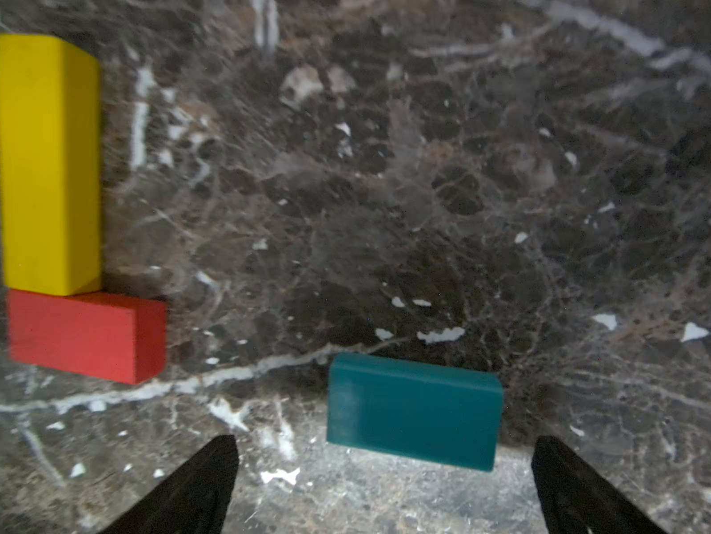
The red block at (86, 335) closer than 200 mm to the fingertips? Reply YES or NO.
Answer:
YES.
